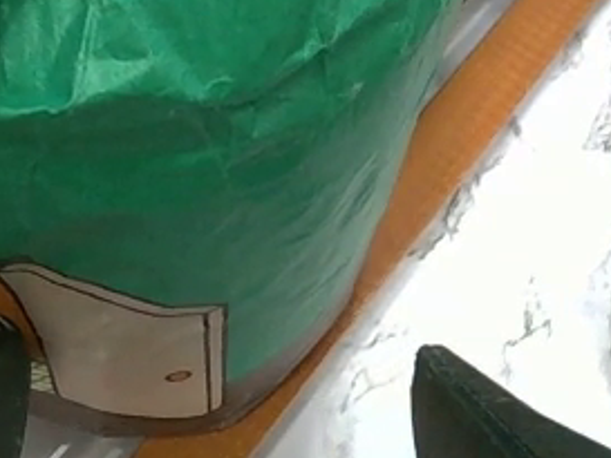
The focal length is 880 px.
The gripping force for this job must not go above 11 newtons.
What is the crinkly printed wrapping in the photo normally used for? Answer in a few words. Holding and protecting a product
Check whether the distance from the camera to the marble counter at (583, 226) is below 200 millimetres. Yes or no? No
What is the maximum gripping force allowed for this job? The maximum gripping force allowed is 11 newtons.
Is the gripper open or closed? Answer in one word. Open
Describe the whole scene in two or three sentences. A shiny, crinkled green item with a cartoon-style drawing on it fills the upper left of the view. An orange-brown strip runs diagonally beside it, and a white surface with grey marble-like veins lies to the right. Dark gripper fingers show at the lower left and lower right.
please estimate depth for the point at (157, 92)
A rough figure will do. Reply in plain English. The depth of the point at (157, 92) is 80 millimetres.
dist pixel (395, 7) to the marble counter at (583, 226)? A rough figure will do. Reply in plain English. The distance from pixel (395, 7) to the marble counter at (583, 226) is 185 millimetres.
